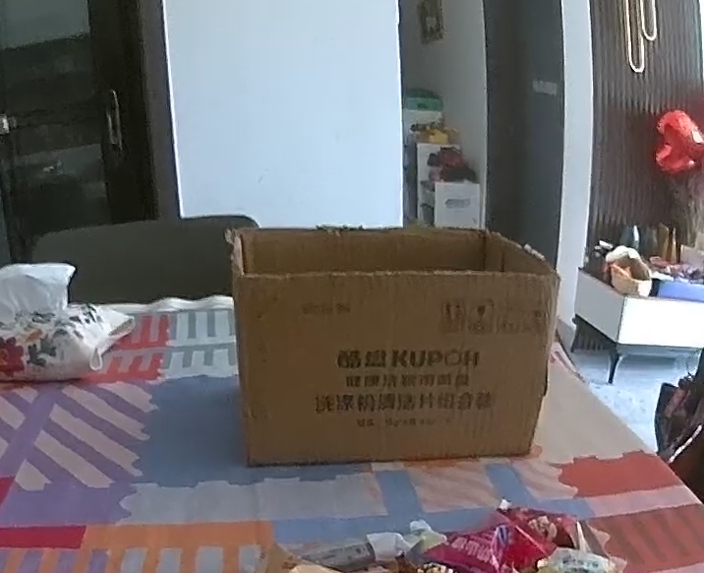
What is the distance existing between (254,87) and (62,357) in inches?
44.54

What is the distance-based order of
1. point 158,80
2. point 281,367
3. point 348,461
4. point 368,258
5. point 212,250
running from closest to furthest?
point 281,367
point 348,461
point 368,258
point 212,250
point 158,80

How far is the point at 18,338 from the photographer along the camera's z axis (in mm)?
568

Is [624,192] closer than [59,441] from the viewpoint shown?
No

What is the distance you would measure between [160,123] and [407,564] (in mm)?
1408

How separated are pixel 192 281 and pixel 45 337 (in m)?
0.336

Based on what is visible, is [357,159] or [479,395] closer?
[479,395]

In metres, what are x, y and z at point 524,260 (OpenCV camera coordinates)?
(0.143, -0.027, 0.490)

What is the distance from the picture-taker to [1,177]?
153.6cm

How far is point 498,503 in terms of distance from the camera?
0.403 m

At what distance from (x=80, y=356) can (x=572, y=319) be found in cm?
259.8

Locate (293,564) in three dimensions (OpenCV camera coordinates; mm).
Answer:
(-27, 140, 282)

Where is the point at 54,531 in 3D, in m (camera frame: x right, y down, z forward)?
(-0.198, 0.159, 0.345)

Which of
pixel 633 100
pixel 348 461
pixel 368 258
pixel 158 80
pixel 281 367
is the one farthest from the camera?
pixel 633 100

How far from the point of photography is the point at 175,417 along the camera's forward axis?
506 mm

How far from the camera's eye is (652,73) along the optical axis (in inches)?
96.28

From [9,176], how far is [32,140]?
0.130 m

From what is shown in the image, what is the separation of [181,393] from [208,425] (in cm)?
7.5

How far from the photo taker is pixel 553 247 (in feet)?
10.214

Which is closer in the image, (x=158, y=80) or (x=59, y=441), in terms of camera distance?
(x=59, y=441)

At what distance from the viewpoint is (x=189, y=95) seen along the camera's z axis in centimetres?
148.8

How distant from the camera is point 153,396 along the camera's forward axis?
0.547 metres

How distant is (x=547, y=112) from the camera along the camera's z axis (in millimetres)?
3098
